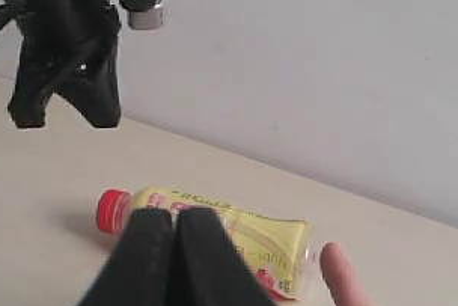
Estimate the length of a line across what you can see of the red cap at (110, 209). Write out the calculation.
Real span ≈ 3.9 cm
Edges: (104, 230), (116, 190)
Apparent span = √((116 - 104)² + (230 - 190)²) = 42 px
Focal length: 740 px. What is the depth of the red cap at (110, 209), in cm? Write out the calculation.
Depth = focal length · real span / apparent span = 740 · 3.9 / 42 = 68.7 cm
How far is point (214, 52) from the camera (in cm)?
89.9
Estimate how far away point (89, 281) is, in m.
0.664
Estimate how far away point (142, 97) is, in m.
0.983
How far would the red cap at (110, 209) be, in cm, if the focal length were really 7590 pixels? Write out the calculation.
Depth = focal length · real span / apparent span = 7590 · 3.9 / 42 = 704.8 cm
